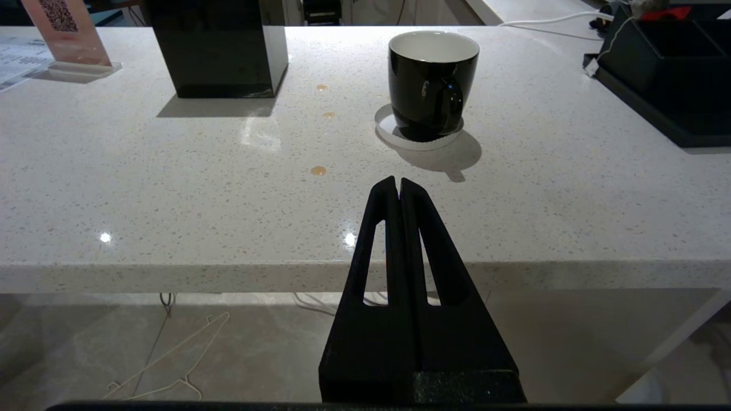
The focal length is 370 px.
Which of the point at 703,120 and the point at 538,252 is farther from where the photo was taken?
the point at 703,120

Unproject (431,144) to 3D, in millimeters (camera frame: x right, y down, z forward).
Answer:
(74, -75, 398)

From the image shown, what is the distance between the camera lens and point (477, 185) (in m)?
0.36

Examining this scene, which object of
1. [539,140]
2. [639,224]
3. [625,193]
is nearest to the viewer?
[639,224]

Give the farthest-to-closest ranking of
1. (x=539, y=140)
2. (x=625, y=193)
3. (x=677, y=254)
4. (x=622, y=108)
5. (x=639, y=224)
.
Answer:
(x=622, y=108), (x=539, y=140), (x=625, y=193), (x=639, y=224), (x=677, y=254)

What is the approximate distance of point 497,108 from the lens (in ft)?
1.56

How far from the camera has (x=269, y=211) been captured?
0.34 metres

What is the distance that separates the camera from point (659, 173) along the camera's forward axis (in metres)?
0.37

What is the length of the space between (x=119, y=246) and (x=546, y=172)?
40.0 cm

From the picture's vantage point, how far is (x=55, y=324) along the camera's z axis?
1.20 m

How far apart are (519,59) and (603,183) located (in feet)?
1.07

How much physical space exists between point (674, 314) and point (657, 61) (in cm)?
29.0

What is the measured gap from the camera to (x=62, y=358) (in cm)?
111.9

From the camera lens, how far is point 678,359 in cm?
63.4

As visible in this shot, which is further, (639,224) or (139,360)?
(139,360)

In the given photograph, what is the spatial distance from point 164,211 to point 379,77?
13.90 inches

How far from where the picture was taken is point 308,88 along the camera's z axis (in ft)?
1.71

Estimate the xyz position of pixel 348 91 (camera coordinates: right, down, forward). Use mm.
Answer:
(-20, -169, 512)

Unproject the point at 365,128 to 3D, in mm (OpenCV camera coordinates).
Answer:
(3, -101, 439)

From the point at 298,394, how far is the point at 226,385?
0.694ft

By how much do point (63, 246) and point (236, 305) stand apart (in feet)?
3.23

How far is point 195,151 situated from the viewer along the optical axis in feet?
1.34

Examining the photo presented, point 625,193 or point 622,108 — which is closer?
point 625,193
